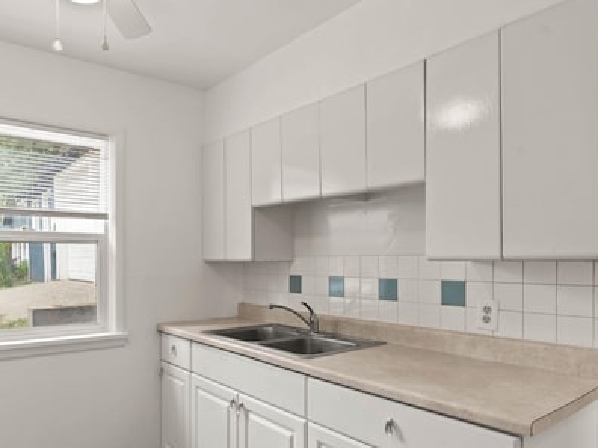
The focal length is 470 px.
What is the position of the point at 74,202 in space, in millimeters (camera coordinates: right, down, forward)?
(-1299, -121, 2631)

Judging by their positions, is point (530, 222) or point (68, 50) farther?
point (68, 50)

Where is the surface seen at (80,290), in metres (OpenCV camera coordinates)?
(-1.29, 0.39, 2.64)

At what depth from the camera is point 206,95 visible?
3219 millimetres

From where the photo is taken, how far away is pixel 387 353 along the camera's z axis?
2.03 meters

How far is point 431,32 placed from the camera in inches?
75.7

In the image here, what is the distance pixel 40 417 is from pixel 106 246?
1012 millimetres

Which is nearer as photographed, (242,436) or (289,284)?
(242,436)

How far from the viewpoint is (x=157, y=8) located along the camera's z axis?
2154 millimetres

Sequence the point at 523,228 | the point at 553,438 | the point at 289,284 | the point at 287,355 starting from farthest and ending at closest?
the point at 289,284 → the point at 287,355 → the point at 523,228 → the point at 553,438

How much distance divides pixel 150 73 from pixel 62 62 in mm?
500

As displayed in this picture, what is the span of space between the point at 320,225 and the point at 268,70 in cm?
92

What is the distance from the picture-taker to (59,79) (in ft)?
8.40

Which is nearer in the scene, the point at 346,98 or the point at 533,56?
the point at 533,56

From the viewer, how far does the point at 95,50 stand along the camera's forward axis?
2.53 meters

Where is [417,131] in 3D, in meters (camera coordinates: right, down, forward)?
(0.45, -0.35, 1.91)

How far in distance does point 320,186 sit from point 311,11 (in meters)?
0.80

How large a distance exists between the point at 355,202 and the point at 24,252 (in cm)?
181

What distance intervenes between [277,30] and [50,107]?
4.21 feet

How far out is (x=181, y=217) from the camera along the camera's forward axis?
3.02m

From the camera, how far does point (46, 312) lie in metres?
2.50

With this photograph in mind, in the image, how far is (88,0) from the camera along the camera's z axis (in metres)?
1.54

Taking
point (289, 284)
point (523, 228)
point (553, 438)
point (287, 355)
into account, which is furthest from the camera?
point (289, 284)
